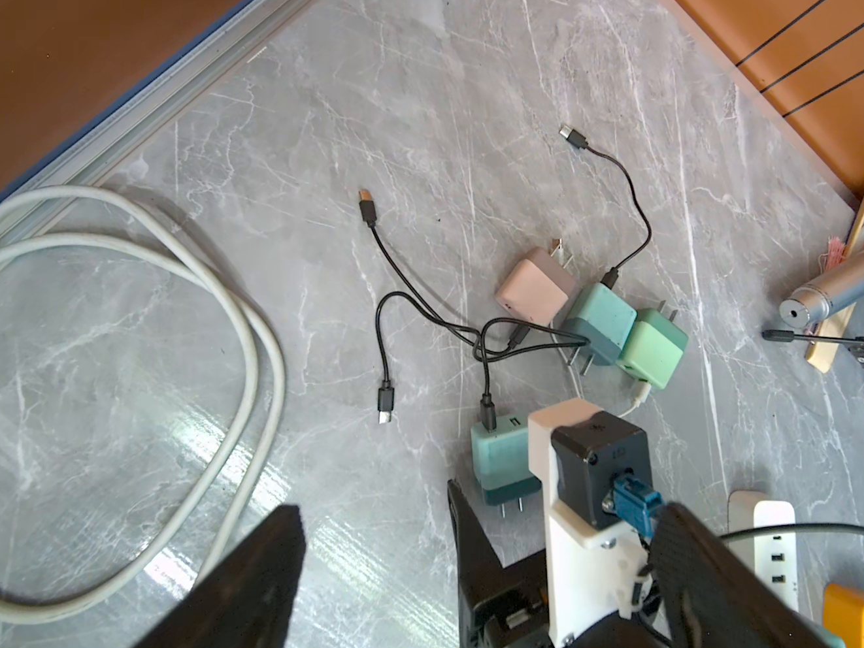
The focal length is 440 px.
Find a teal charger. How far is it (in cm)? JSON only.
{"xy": [603, 317], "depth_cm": 32.4}
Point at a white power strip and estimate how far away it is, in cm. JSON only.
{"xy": [768, 554], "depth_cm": 33.1}
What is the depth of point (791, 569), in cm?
33.5
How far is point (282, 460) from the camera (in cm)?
27.6
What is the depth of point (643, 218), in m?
0.379
